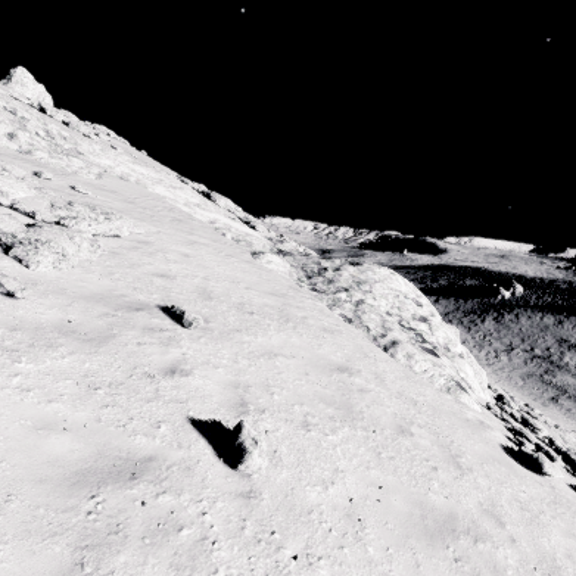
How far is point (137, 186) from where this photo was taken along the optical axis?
19219mm

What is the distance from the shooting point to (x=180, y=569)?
3939 millimetres

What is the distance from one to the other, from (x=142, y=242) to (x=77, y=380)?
7055 millimetres

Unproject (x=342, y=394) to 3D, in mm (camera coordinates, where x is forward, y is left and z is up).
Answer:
(8799, -1050, -2036)

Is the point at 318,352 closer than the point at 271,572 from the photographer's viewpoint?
No

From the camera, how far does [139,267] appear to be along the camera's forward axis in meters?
10.6

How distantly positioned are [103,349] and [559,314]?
75.4 m

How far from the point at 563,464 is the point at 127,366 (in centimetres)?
1290

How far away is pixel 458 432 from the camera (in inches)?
398

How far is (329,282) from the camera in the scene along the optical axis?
17128 mm

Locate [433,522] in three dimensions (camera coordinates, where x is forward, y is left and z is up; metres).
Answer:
(6.10, -1.97, -3.17)

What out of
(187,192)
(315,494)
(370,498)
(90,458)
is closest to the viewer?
(90,458)

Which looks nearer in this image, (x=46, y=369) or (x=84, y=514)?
(x=84, y=514)

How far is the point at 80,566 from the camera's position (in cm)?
363

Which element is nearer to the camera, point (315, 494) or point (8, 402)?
point (8, 402)

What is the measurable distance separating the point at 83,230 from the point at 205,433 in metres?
6.66

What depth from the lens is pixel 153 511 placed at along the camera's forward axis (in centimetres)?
442

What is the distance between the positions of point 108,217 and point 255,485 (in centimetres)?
847

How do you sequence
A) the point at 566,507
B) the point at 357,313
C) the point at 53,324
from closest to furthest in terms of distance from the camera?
the point at 53,324
the point at 566,507
the point at 357,313

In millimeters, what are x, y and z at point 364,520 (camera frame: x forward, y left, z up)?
(5543, -938, -2841)

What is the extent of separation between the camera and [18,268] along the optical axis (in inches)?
316

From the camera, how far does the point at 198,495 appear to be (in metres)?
4.85

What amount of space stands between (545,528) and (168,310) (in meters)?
7.73
